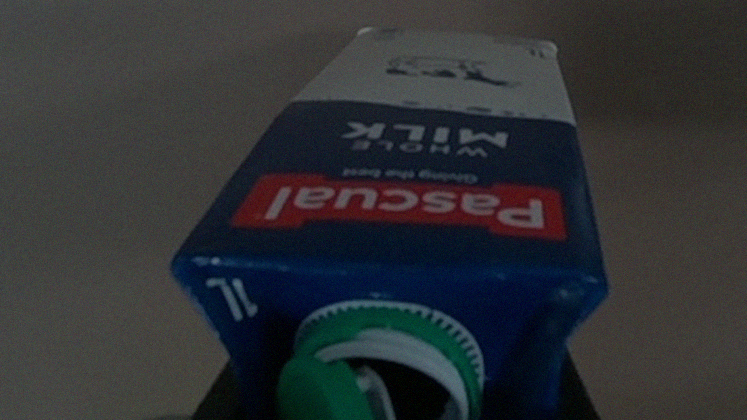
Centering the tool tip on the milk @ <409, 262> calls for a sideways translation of 0.003 metres right.
